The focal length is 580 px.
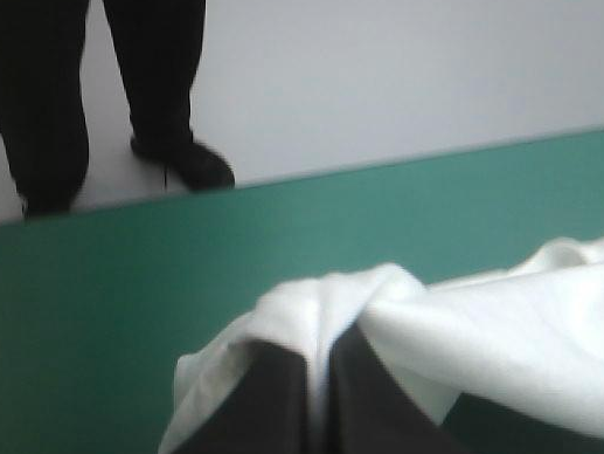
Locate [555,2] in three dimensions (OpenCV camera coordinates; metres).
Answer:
(0.581, -0.514, 1.299)

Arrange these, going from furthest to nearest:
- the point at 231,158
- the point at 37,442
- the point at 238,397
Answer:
1. the point at 231,158
2. the point at 37,442
3. the point at 238,397

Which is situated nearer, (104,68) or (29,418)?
(29,418)

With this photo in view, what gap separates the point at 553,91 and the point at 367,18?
421mm

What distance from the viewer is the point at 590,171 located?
1.518 feet

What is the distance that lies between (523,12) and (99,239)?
1.185 metres

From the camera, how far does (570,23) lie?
1.264 meters

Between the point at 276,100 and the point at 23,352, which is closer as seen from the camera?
the point at 23,352

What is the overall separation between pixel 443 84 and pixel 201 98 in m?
0.486

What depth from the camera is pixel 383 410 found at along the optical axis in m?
0.080

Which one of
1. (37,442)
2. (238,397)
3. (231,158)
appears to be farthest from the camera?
(231,158)

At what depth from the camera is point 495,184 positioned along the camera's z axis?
453 millimetres

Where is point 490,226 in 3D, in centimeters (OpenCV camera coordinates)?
(14.1, -0.1, 43.0)

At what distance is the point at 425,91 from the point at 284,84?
28.5 cm

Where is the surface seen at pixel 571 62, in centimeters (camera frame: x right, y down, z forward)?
(56.9, -34.7, 120.0)

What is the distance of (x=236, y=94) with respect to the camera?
1.128 metres

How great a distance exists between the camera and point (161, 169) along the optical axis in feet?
3.593

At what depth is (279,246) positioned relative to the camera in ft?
1.365

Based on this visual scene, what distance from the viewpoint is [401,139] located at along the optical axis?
1.087 metres

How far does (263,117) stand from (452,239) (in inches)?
29.06

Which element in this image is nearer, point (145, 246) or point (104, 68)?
point (145, 246)

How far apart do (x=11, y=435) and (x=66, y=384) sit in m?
0.038

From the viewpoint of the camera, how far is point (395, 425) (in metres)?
0.076
